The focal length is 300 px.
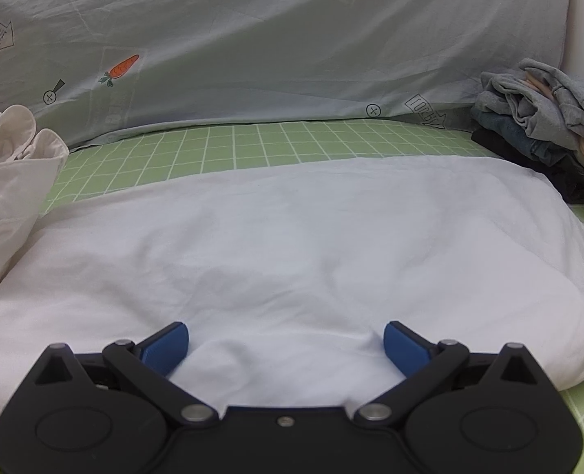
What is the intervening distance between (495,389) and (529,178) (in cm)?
38.7

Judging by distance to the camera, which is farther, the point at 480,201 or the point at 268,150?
the point at 268,150

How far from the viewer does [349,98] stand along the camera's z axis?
50.5 centimetres

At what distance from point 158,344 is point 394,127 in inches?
20.83

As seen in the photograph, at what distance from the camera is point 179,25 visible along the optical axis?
1.227ft

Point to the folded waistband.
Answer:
(0, 179)

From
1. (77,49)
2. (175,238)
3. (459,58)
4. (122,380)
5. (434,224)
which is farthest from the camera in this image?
(459,58)

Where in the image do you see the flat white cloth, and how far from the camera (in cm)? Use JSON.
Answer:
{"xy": [282, 245], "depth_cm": 19.0}

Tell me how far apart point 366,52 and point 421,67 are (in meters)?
0.11

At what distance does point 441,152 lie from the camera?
42.6cm

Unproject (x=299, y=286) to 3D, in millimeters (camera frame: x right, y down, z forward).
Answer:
(4, 27, 166)

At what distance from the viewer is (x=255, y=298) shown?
16.0 centimetres

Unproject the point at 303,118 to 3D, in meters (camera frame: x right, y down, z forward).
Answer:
(0.020, -0.202, 0.494)

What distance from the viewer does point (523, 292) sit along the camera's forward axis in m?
0.17

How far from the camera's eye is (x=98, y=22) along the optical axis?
0.32 meters

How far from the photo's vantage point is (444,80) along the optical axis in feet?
1.58

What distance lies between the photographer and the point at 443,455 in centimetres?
3.8

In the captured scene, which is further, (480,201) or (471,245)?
(480,201)

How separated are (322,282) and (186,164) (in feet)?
0.84
